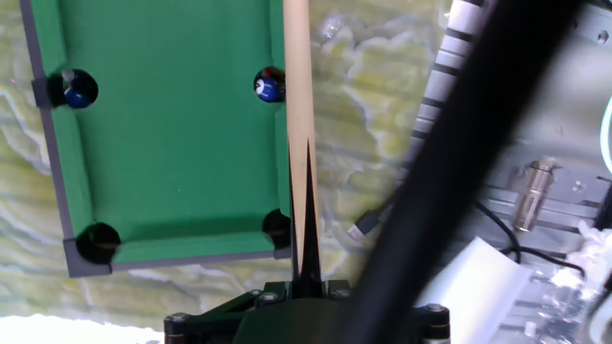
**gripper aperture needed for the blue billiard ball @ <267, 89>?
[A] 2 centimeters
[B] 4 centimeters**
[A]

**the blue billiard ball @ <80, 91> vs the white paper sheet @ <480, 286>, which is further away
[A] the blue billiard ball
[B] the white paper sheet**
[B]

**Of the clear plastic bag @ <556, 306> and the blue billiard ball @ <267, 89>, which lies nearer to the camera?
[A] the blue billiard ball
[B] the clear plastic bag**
[A]

